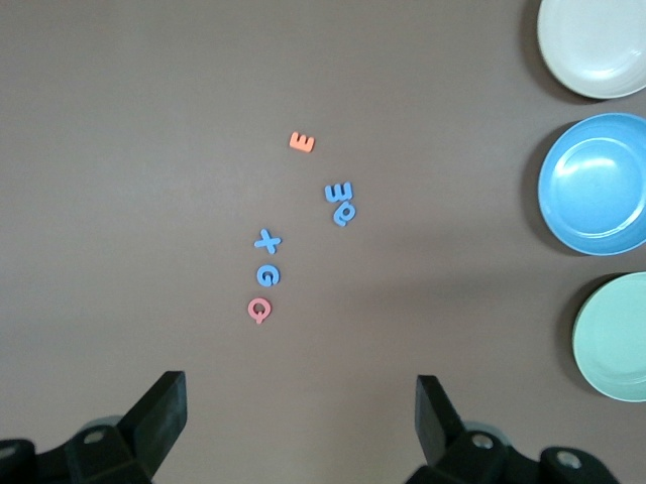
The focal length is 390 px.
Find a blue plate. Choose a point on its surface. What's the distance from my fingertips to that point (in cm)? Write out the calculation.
Where the fingertips would meet: pixel (301, 394), depth ~ 16.4 cm
Blue plate: pixel (593, 171), depth ~ 55.9 cm
Forward = object depth - fingertip depth = 55.9 - 16.4 = 39.5 cm
Right of the fingertips ~ 39.5 cm
Down from the fingertips ~ -17.0 cm
Straight-line distance = sqrt(forward**2 + right**2 + down**2) = sqrt(39.5**2 + 39.5**2 + (-17.0)**2) = 58.4 cm
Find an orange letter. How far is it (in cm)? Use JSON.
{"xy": [299, 141], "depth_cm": 55.1}
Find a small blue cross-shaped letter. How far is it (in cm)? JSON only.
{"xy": [267, 242], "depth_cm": 56.8}
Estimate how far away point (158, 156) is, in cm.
55.8
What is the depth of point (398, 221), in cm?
57.2
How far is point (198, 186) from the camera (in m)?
0.563
